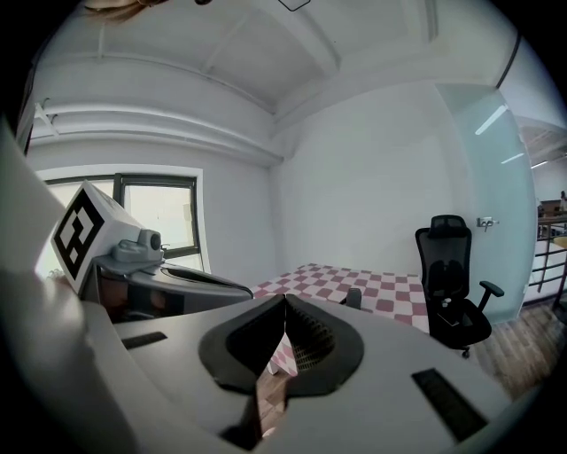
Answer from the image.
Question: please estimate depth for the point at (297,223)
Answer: 1.76 metres.

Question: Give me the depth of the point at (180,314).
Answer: 0.07 metres.

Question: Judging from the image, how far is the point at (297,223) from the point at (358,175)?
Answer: 0.93 metres.

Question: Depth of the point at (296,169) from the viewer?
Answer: 1.69 metres.

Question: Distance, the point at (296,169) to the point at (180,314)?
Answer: 1.84 metres.

